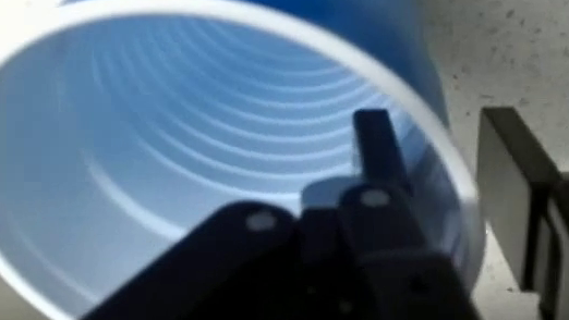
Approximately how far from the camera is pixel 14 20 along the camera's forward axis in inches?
10.42

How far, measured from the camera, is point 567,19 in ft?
0.75

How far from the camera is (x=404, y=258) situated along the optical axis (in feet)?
0.33

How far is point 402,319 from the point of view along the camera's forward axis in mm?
91

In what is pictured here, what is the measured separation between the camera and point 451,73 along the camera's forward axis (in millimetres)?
248

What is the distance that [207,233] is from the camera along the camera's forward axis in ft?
0.38

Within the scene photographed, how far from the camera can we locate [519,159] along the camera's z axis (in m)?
0.14

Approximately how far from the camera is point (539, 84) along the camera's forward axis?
245mm

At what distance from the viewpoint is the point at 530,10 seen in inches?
9.01
